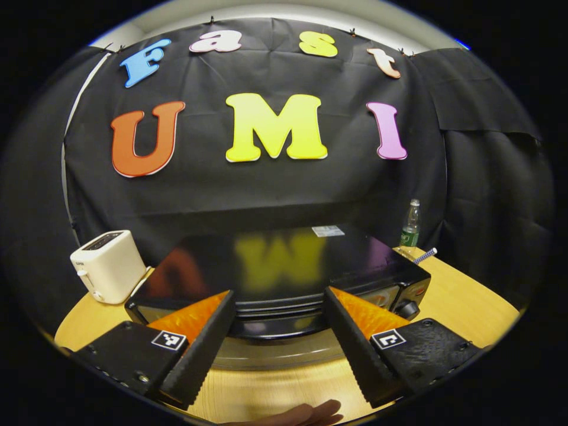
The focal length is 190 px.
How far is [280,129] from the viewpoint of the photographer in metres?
0.534

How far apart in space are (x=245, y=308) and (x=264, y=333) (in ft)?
0.089

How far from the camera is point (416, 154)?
0.616 meters

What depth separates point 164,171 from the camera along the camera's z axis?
0.475 m

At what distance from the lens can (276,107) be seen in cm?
52.5

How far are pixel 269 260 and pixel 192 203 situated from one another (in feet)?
1.347

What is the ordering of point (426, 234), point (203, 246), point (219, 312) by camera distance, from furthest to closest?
point (426, 234), point (203, 246), point (219, 312)

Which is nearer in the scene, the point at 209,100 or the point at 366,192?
the point at 209,100

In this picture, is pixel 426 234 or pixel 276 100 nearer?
pixel 276 100

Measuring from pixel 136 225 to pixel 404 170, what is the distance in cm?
99.1

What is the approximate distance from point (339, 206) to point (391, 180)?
25.5 cm

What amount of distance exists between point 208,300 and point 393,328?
0.403ft

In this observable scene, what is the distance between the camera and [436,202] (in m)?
0.672

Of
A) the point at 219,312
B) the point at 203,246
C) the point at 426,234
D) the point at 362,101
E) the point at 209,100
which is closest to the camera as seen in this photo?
the point at 219,312

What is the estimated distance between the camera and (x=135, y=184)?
45.6 centimetres

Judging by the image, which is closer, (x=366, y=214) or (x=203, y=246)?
(x=203, y=246)

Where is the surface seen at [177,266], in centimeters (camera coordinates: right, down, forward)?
(-12.0, 6.8, 18.1)

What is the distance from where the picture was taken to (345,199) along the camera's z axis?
1.956 ft

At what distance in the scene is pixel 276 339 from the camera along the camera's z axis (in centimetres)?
10.9

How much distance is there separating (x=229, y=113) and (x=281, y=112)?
16.5cm

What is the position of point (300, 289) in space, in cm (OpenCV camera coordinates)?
(1.4, 7.4, 14.9)

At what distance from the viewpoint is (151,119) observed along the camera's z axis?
0.436 metres

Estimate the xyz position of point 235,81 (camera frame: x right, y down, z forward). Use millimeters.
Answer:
(-162, -511, 478)
